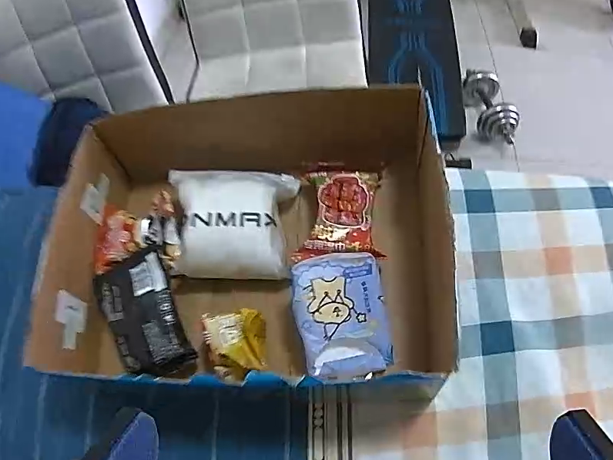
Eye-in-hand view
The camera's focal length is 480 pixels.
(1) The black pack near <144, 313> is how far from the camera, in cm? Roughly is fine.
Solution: 40 centimetres
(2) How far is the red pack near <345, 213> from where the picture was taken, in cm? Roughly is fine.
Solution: 43 centimetres
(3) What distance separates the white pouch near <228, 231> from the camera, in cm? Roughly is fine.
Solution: 41 centimetres
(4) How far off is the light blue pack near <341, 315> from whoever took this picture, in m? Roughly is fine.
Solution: 0.38 metres
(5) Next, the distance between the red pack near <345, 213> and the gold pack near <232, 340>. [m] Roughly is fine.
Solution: 0.15 metres
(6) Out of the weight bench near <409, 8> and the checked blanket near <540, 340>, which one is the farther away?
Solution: the weight bench
